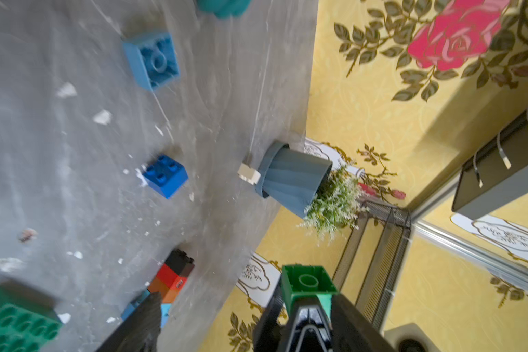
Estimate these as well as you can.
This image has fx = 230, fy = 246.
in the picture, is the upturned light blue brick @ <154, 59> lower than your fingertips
No.
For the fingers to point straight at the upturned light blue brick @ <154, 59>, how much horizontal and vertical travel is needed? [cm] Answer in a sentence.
Centering the claw on the upturned light blue brick @ <154, 59> means moving it 6.9 cm to the left and 8.4 cm up.
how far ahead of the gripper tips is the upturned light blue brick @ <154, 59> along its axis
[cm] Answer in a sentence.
In the gripper's forward direction, the gap from the tips to the upturned light blue brick @ <154, 59> measures 13.6 cm.
